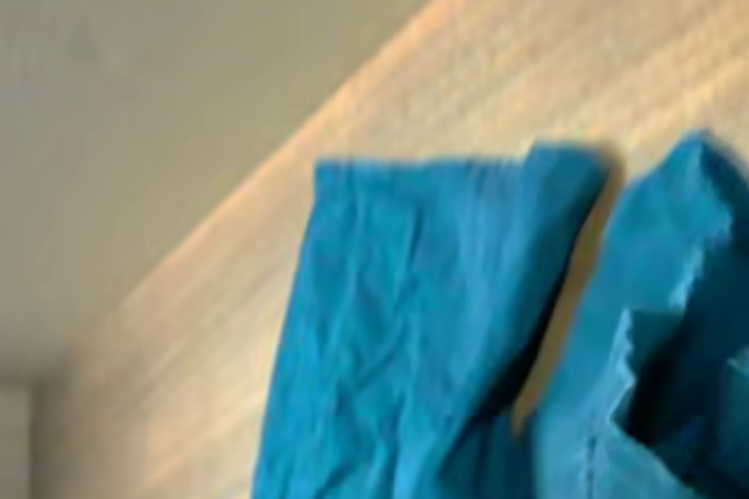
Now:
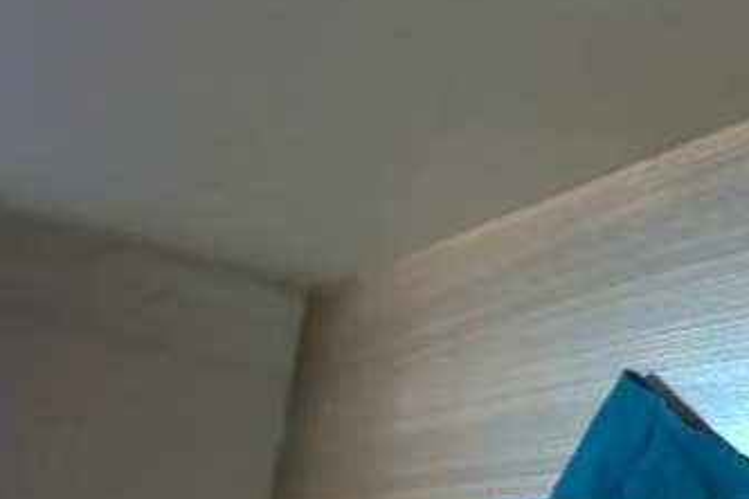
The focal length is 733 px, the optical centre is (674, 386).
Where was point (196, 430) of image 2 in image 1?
out of view
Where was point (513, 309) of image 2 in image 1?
[247, 292]
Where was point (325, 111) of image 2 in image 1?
out of view
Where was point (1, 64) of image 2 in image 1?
out of view
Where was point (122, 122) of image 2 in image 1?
out of view
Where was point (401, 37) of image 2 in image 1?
out of view
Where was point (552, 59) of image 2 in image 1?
out of view
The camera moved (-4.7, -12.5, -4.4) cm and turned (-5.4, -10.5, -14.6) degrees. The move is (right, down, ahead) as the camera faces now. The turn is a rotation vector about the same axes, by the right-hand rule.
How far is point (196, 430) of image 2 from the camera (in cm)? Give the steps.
Match in image 1: out of view, so can't triangulate
Depth: about 88.5 cm
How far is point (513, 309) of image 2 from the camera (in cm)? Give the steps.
Match in image 1: (247, 292)
Lens distortion: small
With the camera's turn undone = (247, 292) rotated by (5.4, 10.5, 14.6) degrees = (445, 149)
Shift in y = 149 - 309 = -160 px
Pixels from centre = 149 - 386 = -237 px
Depth = (focal length * move down - pixels from centre * move ahead) / shift = (733 * (-12.5) - (-237) * (-4.4)) / (-160) = (-9162.5 - 1042.8) / (-160) = -10205.3 / (-160) = 63.8 cm
